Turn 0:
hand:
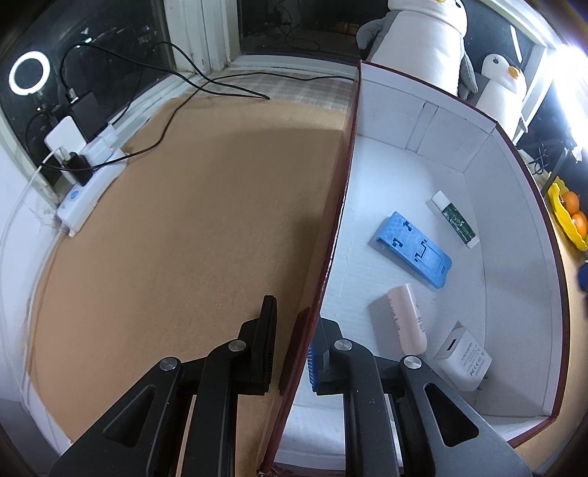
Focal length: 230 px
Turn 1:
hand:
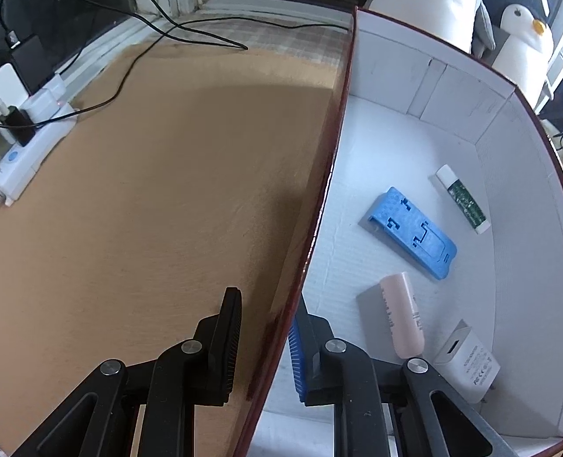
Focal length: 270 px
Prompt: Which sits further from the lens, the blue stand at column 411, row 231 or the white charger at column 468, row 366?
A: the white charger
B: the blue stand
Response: B

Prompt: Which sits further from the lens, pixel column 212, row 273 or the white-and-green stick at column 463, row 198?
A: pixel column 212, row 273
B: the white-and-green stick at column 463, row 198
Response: B

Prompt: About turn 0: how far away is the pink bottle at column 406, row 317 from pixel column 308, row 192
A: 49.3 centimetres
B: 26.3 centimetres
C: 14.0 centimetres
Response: C

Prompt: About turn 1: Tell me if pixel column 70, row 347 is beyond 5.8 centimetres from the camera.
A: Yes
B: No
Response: A

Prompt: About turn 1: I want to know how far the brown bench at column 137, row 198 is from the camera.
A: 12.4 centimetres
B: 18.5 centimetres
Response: B

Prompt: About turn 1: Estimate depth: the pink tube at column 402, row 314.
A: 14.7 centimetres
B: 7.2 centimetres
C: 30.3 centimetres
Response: A

